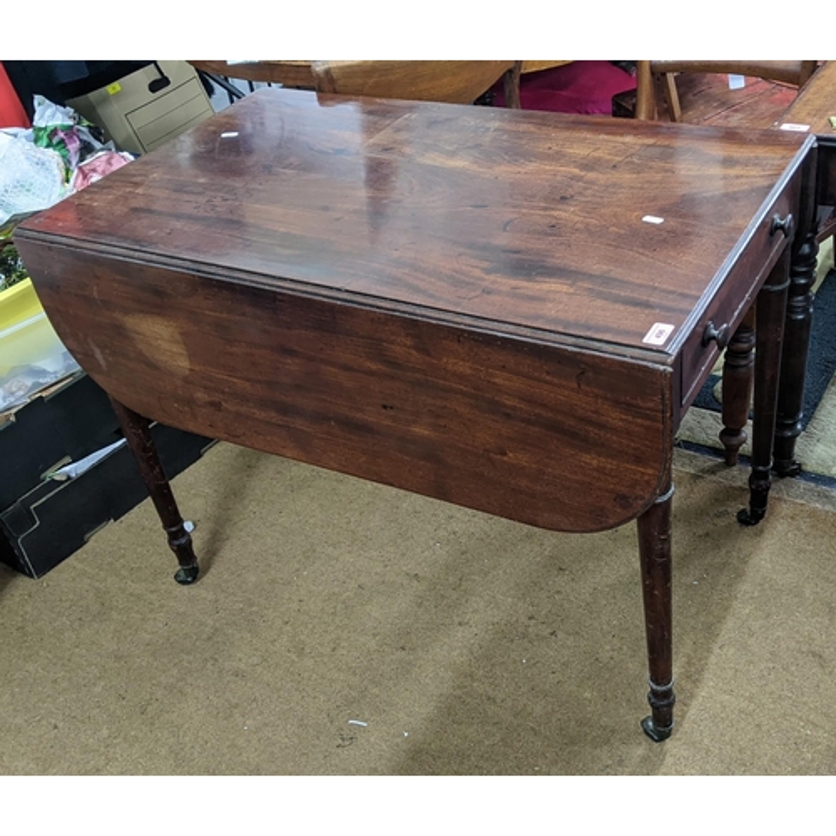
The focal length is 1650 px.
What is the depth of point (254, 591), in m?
2.939
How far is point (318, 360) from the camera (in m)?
2.348
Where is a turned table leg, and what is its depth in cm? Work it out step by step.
Pixel: (796, 328)
Endpoints: (783, 475), (813, 151)
Span in the image = √((813 − 783)² + (475 − 151)²) = 325 px
Physical span ≈ 55.2 cm
Depth = focal length × physical span ÷ span in the image = 1650 × 55.2 ÷ 325 = 280.2 cm
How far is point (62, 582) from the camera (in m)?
3.033
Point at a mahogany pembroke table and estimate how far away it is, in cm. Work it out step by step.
Pixel: (437, 303)
Endpoints: (29, 270), (778, 330)
Span in the image = √((778 − 29)² + (330 − 270)²) = 751 px
Physical span ≈ 108.2 cm
Depth = focal length × physical span ÷ span in the image = 1650 × 108.2 ÷ 751 = 237.7 cm
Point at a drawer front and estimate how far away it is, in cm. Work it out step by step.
Pixel: (736, 295)
Endpoints: (683, 412), (798, 183)
Span in the image = √((798 − 683)² + (412 − 183)²) = 256 px
Physical span ≈ 35.1 cm
Depth = focal length × physical span ÷ span in the image = 1650 × 35.1 ÷ 256 = 226.2 cm
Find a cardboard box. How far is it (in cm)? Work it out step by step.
Pixel: (147, 106)
Endpoints: (86, 117), (204, 94)
Span in the image = √((204 − 86)² + (117 − 94)²) = 120 px
Physical span ≈ 27.3 cm
Depth = focal length × physical span ÷ span in the image = 1650 × 27.3 ÷ 120 = 375.4 cm
